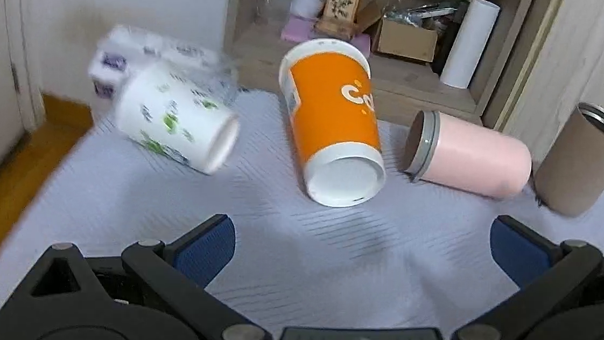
Input: In the camera image, which one lacks the other on its right side: the orange paper cup or the tan tumbler?
Output: the tan tumbler
Input: If the image is revealed gradually from the bottom up, which of the tan tumbler or the orange paper cup appears last?
Output: the orange paper cup
Input: Which way do you tap the orange paper cup, right or left in this view, to close the gap between it and the tan tumbler?
Output: right
Input: If this picture were rotated 90 degrees counterclockwise, which of the tan tumbler or the orange paper cup would be further left?
Output: the orange paper cup
